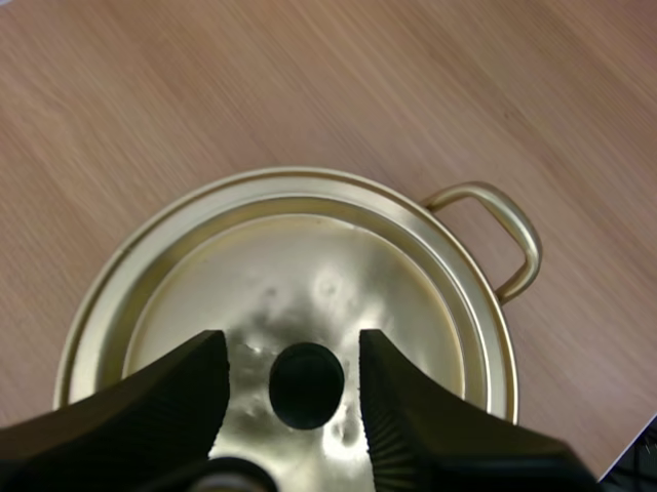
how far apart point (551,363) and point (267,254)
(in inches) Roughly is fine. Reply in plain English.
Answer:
Roughly 7 in in a straight line.
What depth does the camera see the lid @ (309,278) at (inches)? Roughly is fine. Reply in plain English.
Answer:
About 7 in from the camera.
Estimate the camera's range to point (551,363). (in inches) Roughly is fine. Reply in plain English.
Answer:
The camera is 9 in from point (551,363).
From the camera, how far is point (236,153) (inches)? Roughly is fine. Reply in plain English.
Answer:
About 10 in.
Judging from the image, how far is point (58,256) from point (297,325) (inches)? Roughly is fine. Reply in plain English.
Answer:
Roughly 6 in in a straight line.
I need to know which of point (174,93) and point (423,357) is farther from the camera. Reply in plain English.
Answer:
Point (174,93) is more distant.
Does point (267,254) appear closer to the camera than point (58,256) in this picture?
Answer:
yes
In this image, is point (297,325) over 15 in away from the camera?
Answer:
no
